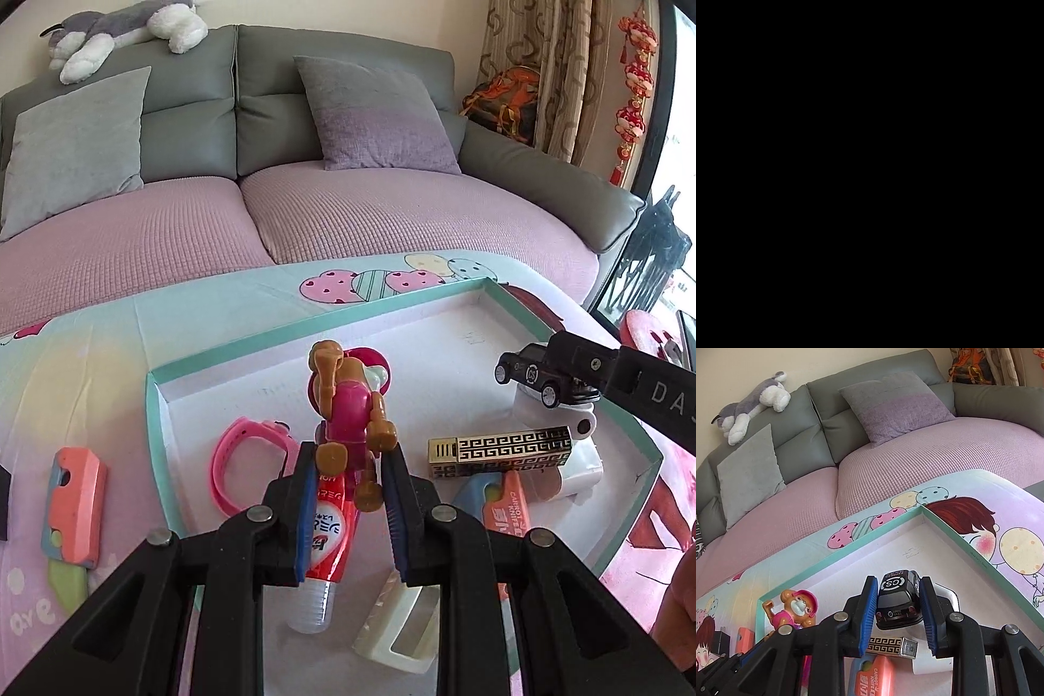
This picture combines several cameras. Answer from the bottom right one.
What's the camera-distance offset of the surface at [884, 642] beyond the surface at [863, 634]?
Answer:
5.0 centimetres
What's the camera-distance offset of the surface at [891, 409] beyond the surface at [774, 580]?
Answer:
36.7 centimetres
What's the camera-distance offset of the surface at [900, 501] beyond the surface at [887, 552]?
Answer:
8.8 centimetres
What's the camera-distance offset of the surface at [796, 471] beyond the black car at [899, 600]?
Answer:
73.1 centimetres
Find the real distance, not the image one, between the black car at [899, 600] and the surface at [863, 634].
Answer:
3.9 centimetres
